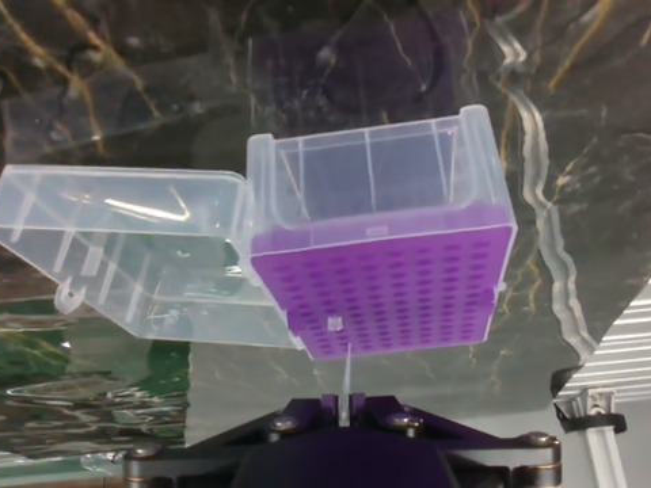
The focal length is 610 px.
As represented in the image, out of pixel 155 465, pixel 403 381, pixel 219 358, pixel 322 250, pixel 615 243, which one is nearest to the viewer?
pixel 155 465

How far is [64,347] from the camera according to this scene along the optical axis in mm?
392

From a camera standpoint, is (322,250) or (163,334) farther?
(163,334)

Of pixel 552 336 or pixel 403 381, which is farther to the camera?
pixel 403 381

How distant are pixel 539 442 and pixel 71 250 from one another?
198 millimetres

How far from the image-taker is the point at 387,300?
22.6 cm

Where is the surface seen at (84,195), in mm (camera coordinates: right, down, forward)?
(-78, -16, 202)

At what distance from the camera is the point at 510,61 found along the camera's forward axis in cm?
18.0

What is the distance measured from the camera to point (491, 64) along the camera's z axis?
18.0cm

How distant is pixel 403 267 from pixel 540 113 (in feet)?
0.228

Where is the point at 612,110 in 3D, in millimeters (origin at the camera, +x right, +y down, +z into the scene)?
(97, -45, 203)

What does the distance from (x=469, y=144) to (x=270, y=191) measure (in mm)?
65

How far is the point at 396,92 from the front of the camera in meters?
0.189

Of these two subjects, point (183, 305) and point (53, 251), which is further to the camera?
point (183, 305)

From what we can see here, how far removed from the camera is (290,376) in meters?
0.498

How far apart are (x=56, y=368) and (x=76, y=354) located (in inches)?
1.34

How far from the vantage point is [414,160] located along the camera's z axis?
0.639 feet

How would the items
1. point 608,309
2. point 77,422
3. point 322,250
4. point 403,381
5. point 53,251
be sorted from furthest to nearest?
point 77,422 > point 403,381 > point 608,309 > point 53,251 > point 322,250

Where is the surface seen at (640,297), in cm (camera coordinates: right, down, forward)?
(19.8, 3.4, 37.9)

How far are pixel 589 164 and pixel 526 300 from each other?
15.3cm

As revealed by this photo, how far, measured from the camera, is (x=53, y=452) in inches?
28.92

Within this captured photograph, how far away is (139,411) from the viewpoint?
572mm

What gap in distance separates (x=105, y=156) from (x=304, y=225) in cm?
7.6
